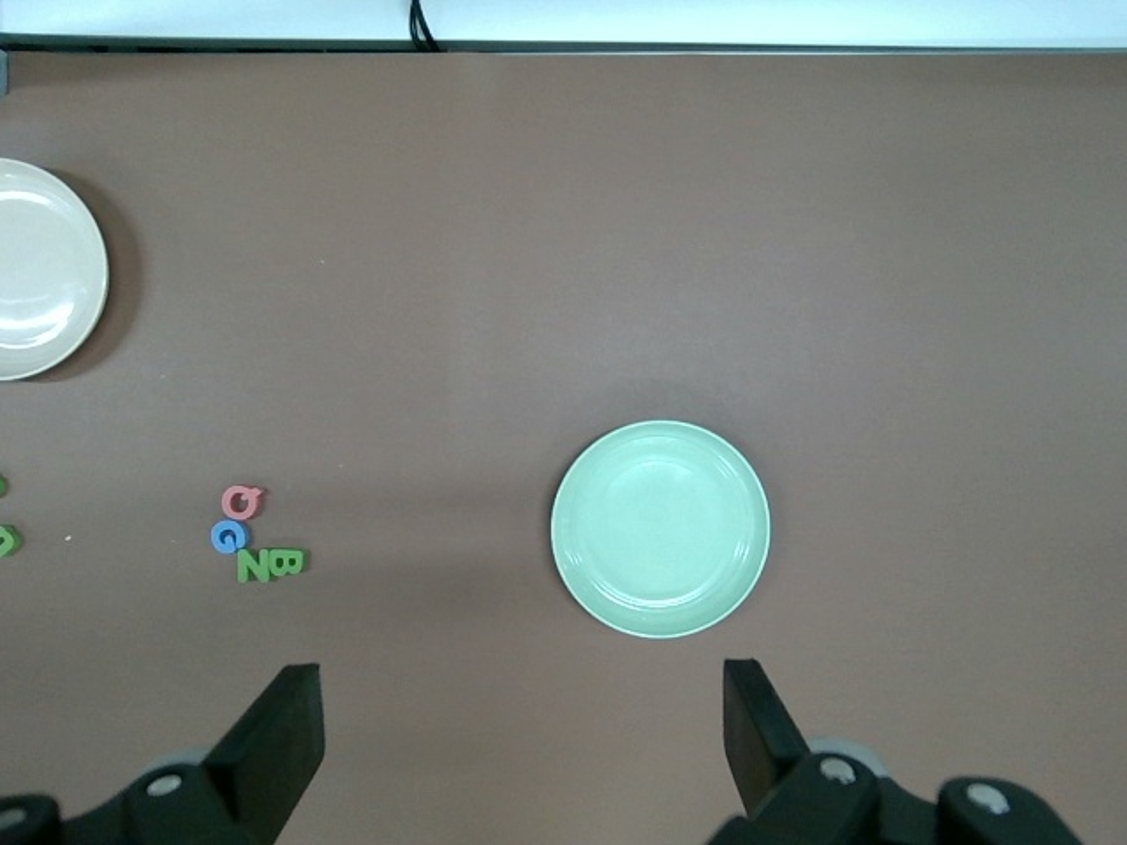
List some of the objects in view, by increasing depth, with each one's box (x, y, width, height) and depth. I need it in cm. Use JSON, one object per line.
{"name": "white plate", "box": [0, 158, 107, 222], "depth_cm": 61.9}
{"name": "green letter", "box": [0, 525, 23, 33], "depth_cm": 62.8}
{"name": "blue letter", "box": [211, 519, 39, 36], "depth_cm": 63.2}
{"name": "green letter", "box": [238, 549, 31, 34], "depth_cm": 63.3}
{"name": "green letter", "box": [262, 549, 44, 28], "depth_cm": 63.4}
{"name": "mint green plate", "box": [551, 421, 219, 216], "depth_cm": 63.4}

